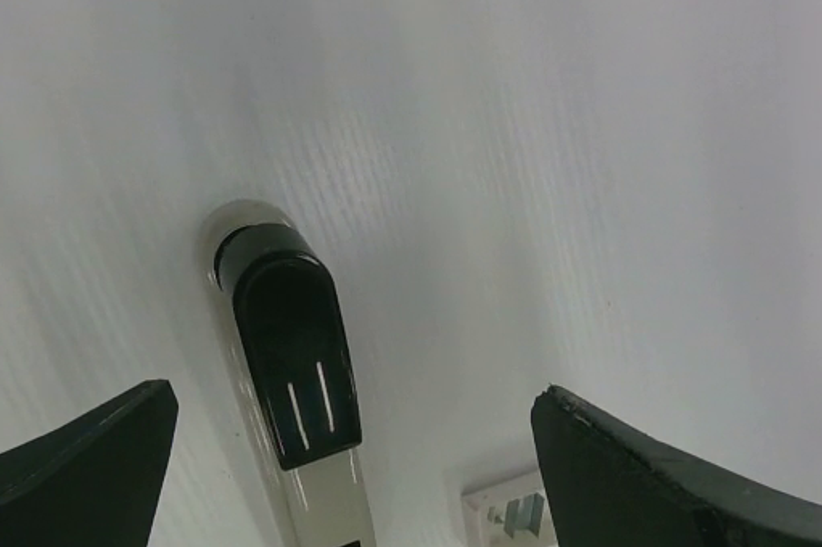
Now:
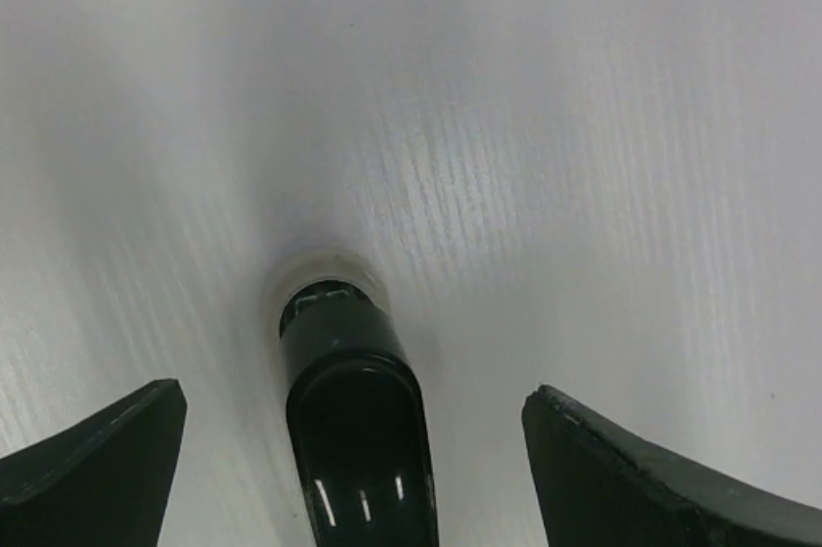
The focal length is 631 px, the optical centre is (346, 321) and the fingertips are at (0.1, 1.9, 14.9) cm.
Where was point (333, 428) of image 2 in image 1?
[272, 314]
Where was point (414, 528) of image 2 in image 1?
[339, 399]
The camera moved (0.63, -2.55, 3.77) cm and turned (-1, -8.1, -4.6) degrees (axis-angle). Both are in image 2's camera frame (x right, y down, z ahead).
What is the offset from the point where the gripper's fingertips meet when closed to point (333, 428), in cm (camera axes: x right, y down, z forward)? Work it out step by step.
Same point in image 1: (272, 314)
Lens distortion: small
Without the rotation = (272, 314) rotated by (1, 8.1, 4.6) degrees = (363, 301)
Shift in y = 301 − 428 = -127 px
Pixels from centre = 301 − 321 = -20 px
Depth = (focal length × move down − pixels from centre × move ahead) ÷ shift = (631 × (-2.55) − (-20) × 3.77) ÷ (-127) = (-1609.05 − (-75.4)) ÷ (-127) = -1533.65 ÷ (-127) = 12.1 cm
Right of the camera = (x − centre x) × depth ÷ focal length = (333 − 346) × 12.1 ÷ 631 = -0.2 cm
Down from the camera = (y − centre y) × depth ÷ focal length = (428 − 321) × 12.1 ÷ 631 = 2.1 cm
Offset = (right, down, depth) − fingertips = (-0.2, 2.1, 12.1) − (0.1, 1.9, 14.9) = (-0.3, 0.2, -2.8) cm
Is that point where the fingertips would close? no
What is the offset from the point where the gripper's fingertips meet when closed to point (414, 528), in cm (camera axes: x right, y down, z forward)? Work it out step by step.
Same point in image 1: (339, 399)
Lens distortion: small
Without the rotation = (339, 399) rotated by (1, 8.1, 4.6) degrees = (423, 391)
Shift in y = 391 − 528 = -137 px
Pixels from centre = 391 − 321 = 70 px
Depth = (focal length × move down − pixels from centre × move ahead) ÷ shift = (631 × (-2.55) − 70 × 3.77) ÷ (-137) = (-1609.05 − 263.9) ÷ (-137) = -1872.95 ÷ (-137) = 13.7 cm
Right of the camera = (x − centre x) × depth ÷ focal length = (414 − 346) × 13.7 ÷ 631 = 1.5 cm
Down from the camera = (y − centre y) × depth ÷ focal length = (528 − 321) × 13.7 ÷ 631 = 4.5 cm
Offset = (right, down, depth) − fingertips = (1.5, 4.5, 13.7) − (0.1, 1.9, 14.9) = (1.4, 2.6, -1.2) cm
Is that point where the fingertips would close? maybe
